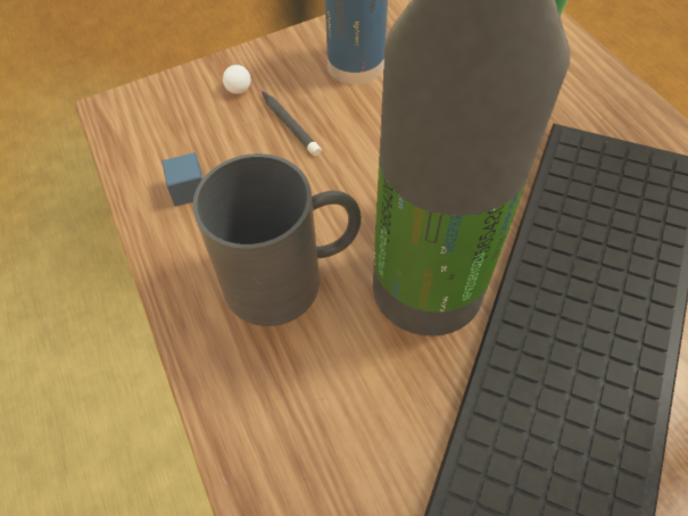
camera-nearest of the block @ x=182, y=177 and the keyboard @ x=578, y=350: the keyboard
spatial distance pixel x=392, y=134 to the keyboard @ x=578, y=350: 23.3 cm
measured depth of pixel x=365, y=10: 56.1 cm
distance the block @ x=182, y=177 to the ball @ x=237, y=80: 13.7 cm
